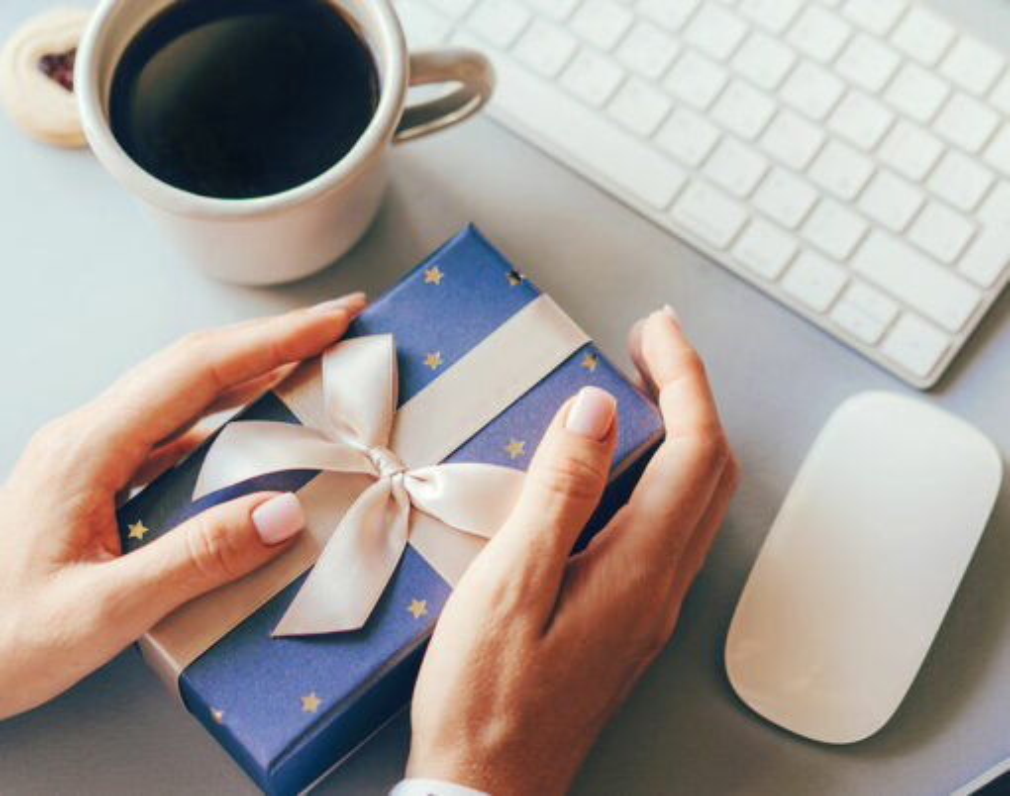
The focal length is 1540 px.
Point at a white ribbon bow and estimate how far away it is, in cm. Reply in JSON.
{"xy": [377, 505], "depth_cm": 42.9}
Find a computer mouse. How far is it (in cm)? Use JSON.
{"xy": [860, 567], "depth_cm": 48.3}
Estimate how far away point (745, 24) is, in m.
0.52
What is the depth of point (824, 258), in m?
0.51
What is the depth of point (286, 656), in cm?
42.2
